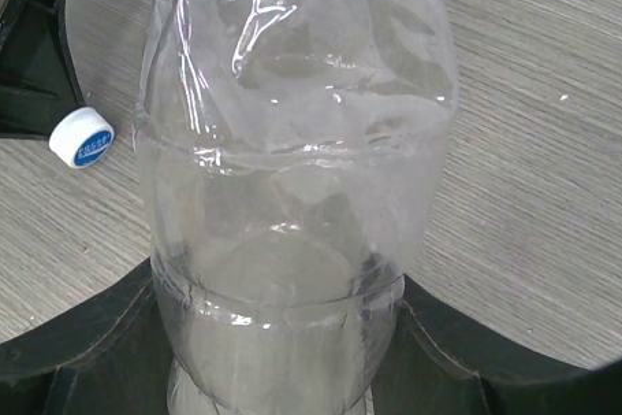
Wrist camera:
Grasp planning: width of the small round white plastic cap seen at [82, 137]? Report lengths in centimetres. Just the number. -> 2.8
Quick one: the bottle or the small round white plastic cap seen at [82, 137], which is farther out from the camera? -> small round white plastic cap
